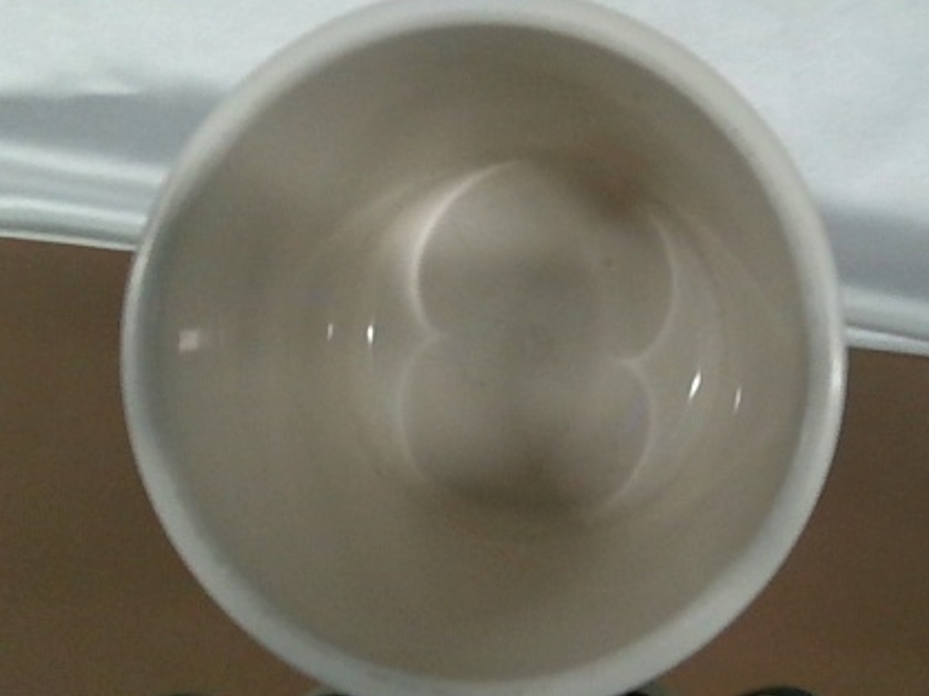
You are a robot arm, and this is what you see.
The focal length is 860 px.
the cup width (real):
99 millimetres
